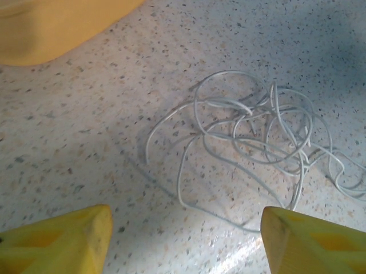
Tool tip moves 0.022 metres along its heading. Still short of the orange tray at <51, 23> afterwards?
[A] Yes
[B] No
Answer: [A]
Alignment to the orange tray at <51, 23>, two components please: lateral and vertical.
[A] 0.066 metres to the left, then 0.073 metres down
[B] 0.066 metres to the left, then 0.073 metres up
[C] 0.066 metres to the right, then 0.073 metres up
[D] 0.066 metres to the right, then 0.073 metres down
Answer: [B]
